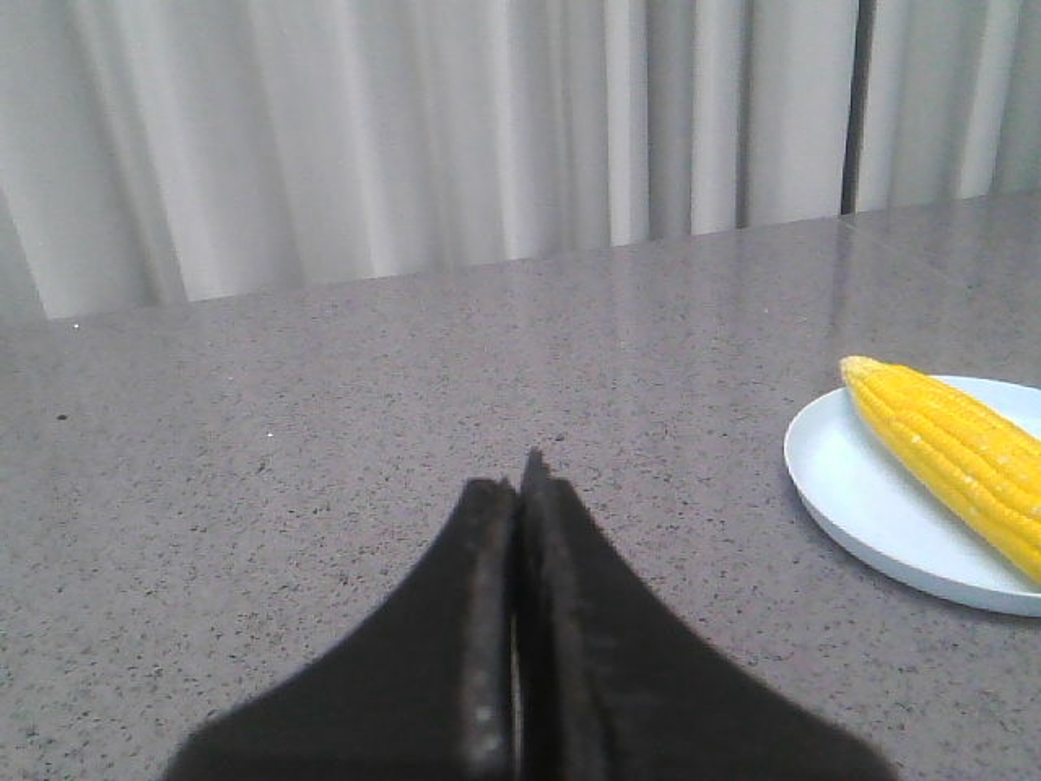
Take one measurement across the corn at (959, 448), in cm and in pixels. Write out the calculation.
True size ~ 4.9 cm
Edge pixels: (927, 486), (992, 410)
Size in the image = sqrt((992 - 927)**2 + (486 - 410)**2) = 100 px
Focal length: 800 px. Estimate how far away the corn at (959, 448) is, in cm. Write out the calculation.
Distance = focal length * true size / size in the image = 800 * 4.9 / 100 = 39.2 cm
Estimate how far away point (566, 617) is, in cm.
8.0
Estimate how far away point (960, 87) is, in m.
0.80
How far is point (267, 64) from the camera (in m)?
0.70
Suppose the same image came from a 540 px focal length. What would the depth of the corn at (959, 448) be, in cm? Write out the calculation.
Distance = focal length * true size / size in the image = 540 * 4.9 / 100 = 26.5 cm
